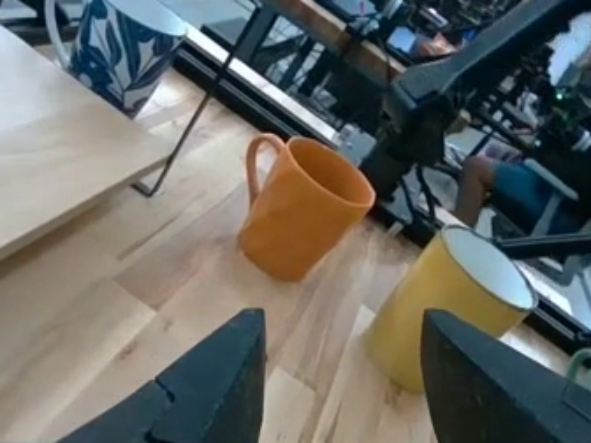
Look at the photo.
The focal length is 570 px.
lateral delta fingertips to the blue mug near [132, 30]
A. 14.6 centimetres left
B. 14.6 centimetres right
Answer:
A.
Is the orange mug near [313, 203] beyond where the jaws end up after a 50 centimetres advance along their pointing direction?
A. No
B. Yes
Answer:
A.
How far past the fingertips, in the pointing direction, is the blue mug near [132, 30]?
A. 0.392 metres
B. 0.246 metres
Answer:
A.
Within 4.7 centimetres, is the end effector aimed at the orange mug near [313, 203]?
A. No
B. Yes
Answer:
A.
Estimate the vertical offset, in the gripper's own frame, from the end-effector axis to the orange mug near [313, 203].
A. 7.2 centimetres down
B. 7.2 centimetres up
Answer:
A.
